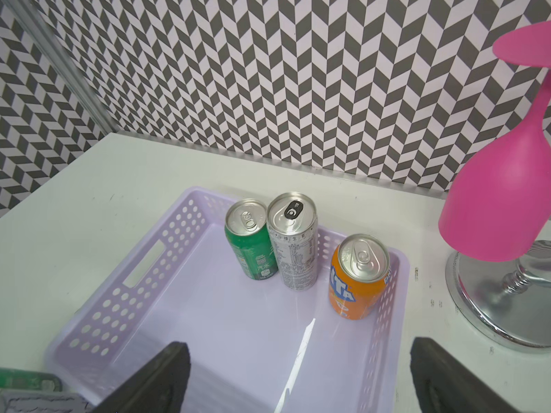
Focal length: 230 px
Could you work out the full three-part move from my fingertips to the lilac basket at (278, 356)? Round it. Reply in plain English.
0.01 m to the left, 0.20 m down and 0.13 m forward in the hand's frame.

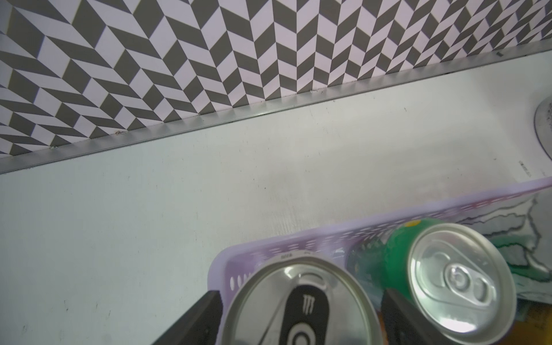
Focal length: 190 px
Could you work out the full three-part move from my fingertips to the green can at (432, 259)? Round it. Reply in plain English.
0.07 m to the right, 0.01 m up and 0.01 m forward in the hand's frame.

